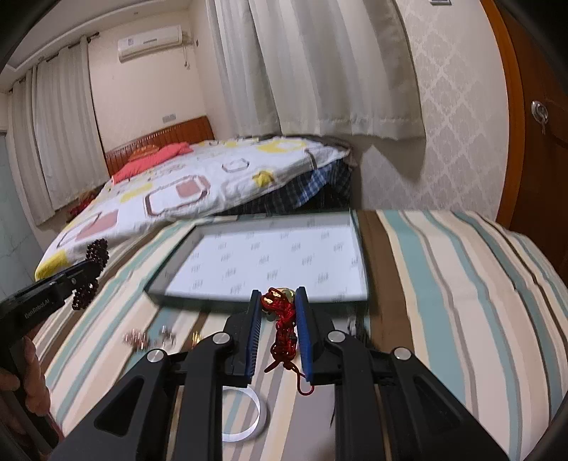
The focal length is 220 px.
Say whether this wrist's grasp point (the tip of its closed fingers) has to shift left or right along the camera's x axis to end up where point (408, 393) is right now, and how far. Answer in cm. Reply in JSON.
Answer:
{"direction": "right", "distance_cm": 3.6}

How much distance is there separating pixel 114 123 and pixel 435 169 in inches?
116.91

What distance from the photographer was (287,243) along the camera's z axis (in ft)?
1.280

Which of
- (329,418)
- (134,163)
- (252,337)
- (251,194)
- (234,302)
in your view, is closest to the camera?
(252,337)

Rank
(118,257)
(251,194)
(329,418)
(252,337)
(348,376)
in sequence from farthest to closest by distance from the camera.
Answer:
1. (251,194)
2. (118,257)
3. (329,418)
4. (252,337)
5. (348,376)

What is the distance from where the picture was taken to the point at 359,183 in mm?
994

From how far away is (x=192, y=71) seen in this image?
77.46 inches

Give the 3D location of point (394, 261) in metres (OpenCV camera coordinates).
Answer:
(0.181, 0.028, 0.298)

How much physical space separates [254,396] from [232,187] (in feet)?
2.312

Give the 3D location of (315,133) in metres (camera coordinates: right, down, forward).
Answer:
(0.181, -0.517, 0.924)

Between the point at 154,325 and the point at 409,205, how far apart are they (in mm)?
958

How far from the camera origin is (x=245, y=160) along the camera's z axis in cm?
90.1

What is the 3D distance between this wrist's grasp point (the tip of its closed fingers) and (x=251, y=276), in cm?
21.2

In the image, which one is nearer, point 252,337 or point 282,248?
point 252,337

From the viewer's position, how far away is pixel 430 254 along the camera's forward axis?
290 mm

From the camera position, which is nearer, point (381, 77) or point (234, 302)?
point (234, 302)

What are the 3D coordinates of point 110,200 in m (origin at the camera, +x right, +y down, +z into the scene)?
(-0.865, -0.223, 0.874)

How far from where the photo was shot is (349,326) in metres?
0.230

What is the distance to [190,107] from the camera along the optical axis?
221.2cm

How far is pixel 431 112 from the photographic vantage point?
0.512m

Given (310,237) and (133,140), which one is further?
(133,140)

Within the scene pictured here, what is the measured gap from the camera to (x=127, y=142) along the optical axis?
6.350 ft

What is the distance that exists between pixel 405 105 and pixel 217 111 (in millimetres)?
2194

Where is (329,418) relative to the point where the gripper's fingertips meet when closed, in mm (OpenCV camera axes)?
(47, 124, 16)

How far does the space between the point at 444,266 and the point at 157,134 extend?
2.822 metres

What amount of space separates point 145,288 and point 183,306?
0.257 feet

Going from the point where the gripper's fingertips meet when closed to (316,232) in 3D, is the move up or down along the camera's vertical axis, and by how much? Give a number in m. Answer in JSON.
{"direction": "up", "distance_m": 0.057}
